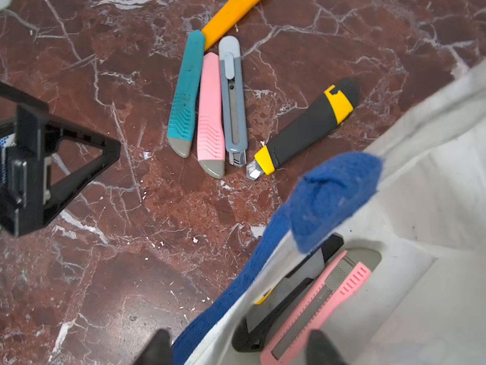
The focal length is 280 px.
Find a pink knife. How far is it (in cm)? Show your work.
Location: (211, 145)
Opposite edges: (210, 52), (210, 175)
Size in pixels = 175 - 52 = 123 px
Physical size ~ 15.6 cm
Depth = focal length * physical size / size in pixels = 280 * 15.6 / 123 = 35.5 cm
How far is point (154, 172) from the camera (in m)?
0.358
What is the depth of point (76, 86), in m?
0.398
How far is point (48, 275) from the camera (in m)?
0.354
